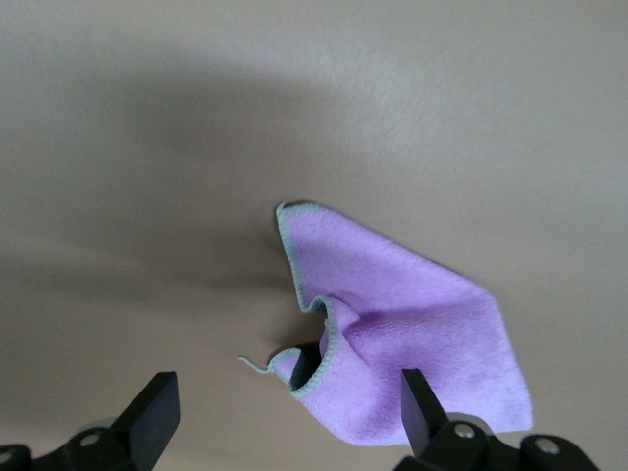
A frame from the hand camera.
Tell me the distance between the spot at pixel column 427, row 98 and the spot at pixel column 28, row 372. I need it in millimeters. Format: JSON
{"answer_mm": 292}
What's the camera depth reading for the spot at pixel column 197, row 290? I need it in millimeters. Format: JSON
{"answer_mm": 228}
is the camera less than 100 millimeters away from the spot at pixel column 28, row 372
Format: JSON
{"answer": false}
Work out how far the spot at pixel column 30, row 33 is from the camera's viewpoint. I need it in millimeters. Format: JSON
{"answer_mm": 179}
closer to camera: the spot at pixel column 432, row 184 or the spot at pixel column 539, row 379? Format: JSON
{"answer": "spot at pixel column 432, row 184"}
